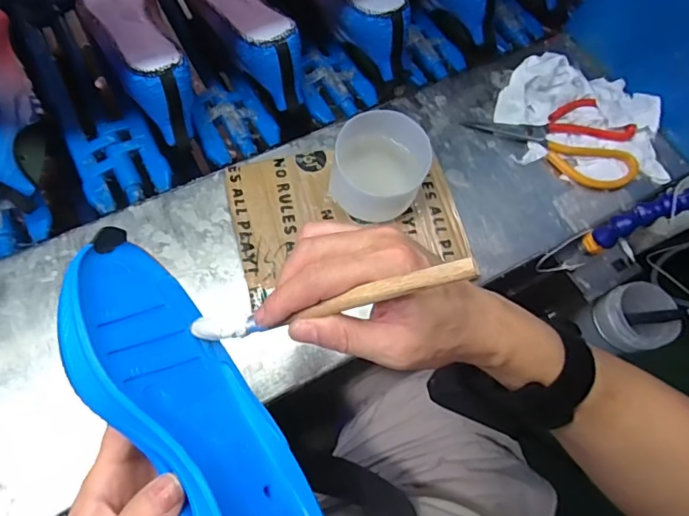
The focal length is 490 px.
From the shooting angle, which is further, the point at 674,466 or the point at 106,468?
the point at 674,466

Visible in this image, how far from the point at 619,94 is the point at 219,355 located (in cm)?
60.0

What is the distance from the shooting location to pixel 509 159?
580 mm

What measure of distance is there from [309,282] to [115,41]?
0.412 metres

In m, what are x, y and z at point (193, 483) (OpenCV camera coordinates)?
(-0.074, 0.109, 0.242)

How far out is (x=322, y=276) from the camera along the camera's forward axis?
263mm

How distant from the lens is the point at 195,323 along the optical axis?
0.316 metres

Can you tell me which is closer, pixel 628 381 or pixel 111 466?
pixel 111 466

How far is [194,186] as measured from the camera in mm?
508

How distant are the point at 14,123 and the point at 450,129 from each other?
1.594 ft

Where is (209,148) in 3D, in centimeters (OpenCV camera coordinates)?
(-16.3, -13.3, 56.9)

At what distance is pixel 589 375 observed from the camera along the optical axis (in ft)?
1.033

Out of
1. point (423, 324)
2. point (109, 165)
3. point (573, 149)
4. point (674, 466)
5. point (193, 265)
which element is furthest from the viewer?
point (573, 149)

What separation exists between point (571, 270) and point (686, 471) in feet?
1.077

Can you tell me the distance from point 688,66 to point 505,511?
526mm

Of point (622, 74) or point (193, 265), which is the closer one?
point (193, 265)

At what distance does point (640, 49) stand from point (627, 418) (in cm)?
49.8

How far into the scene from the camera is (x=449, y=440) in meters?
0.557

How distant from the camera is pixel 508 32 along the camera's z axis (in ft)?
2.352

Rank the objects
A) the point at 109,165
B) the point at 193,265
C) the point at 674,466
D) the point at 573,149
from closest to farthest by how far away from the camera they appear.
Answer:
the point at 674,466 → the point at 193,265 → the point at 109,165 → the point at 573,149

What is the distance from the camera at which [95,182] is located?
532 millimetres

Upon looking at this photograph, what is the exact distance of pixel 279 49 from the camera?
0.517m

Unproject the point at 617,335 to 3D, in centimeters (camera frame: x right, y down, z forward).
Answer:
(31.4, 8.8, 60.5)
